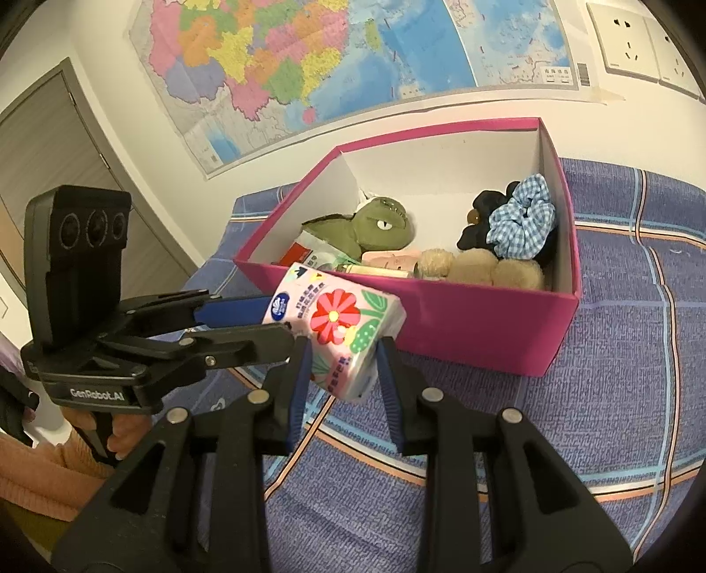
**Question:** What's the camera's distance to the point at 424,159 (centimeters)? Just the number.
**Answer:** 33

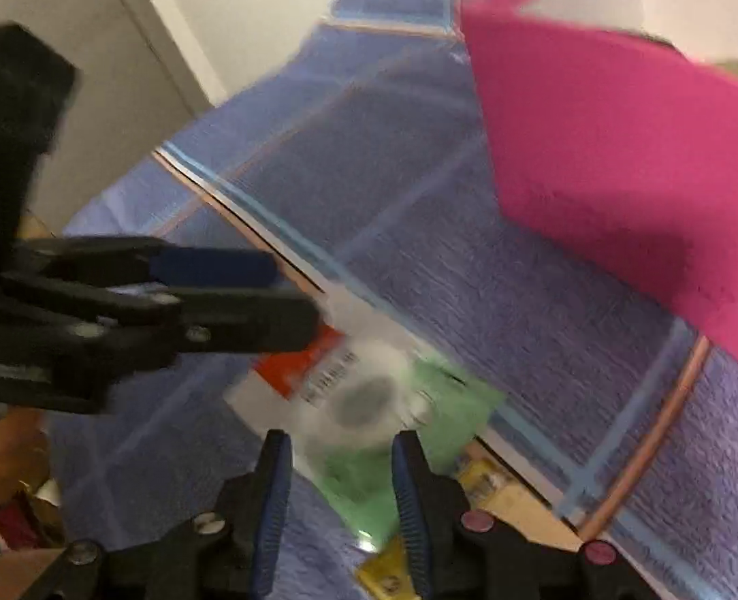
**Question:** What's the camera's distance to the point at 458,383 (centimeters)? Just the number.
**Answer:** 15

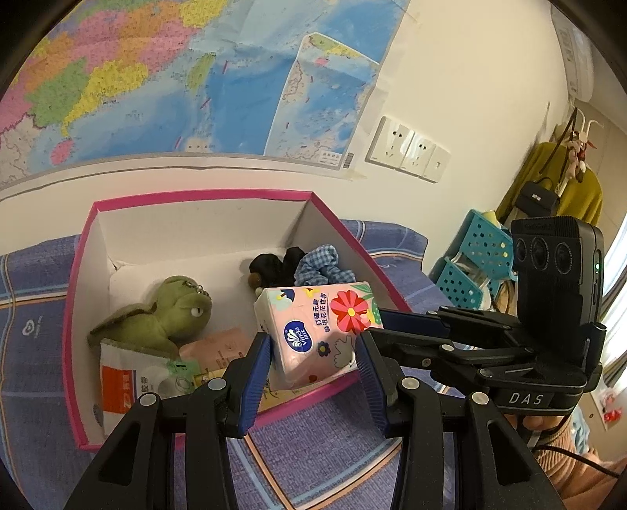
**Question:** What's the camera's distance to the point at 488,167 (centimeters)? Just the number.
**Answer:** 57

